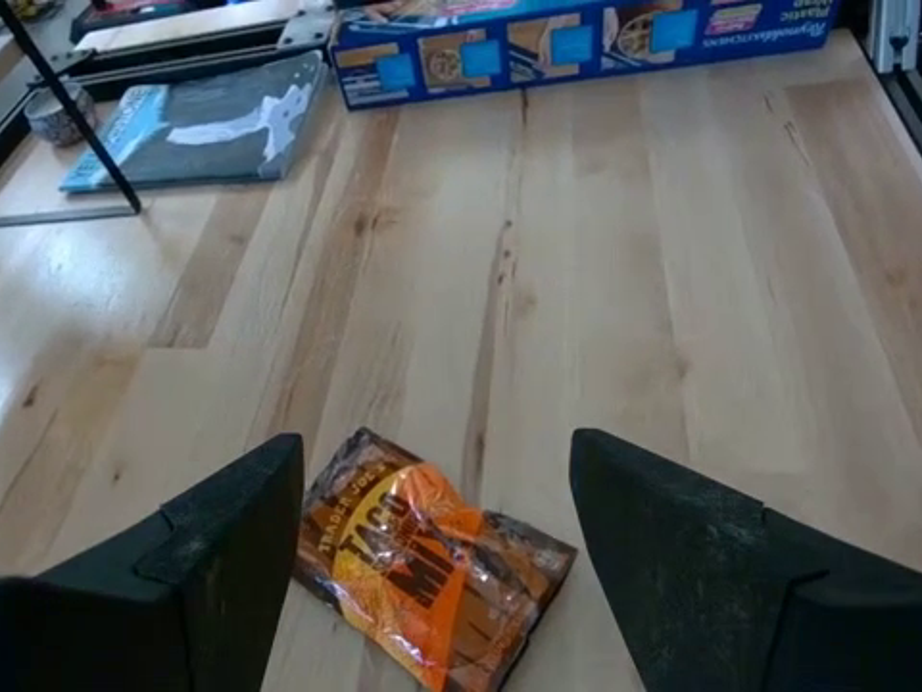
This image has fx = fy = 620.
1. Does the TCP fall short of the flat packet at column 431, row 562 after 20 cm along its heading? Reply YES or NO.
NO
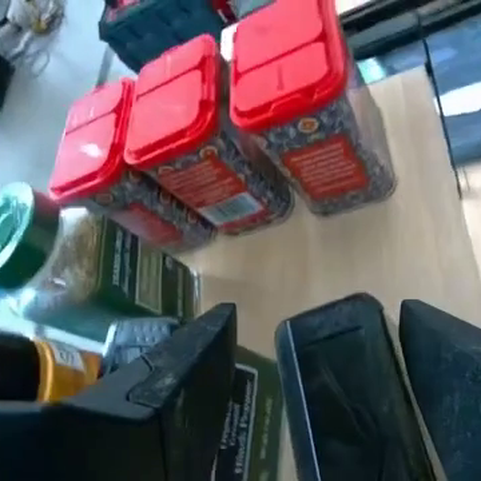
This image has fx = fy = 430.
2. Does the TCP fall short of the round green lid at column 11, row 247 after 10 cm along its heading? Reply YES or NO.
NO
